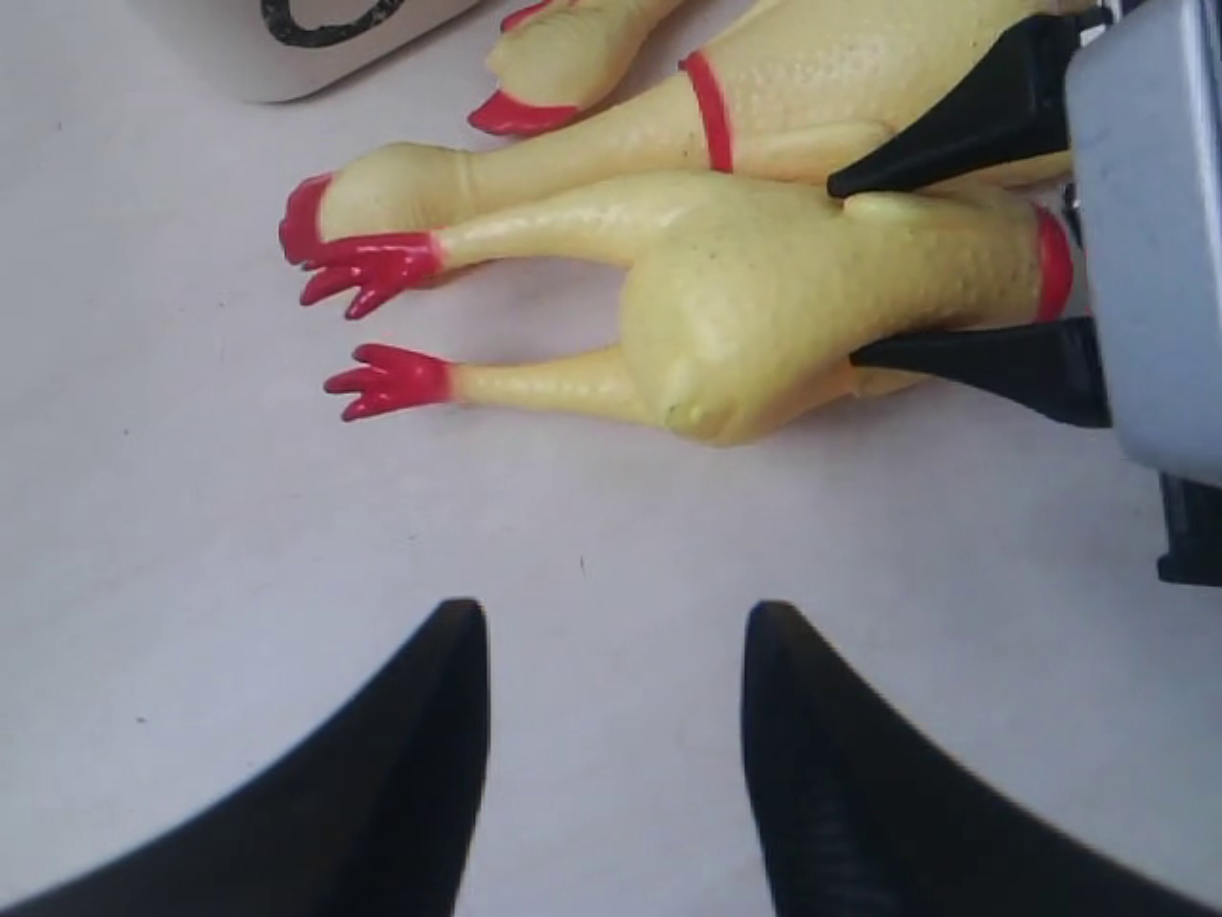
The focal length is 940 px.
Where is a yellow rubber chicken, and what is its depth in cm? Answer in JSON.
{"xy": [760, 277], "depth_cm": 26.5}
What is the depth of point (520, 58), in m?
0.36
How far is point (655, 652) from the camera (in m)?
0.32
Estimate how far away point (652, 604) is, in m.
0.32
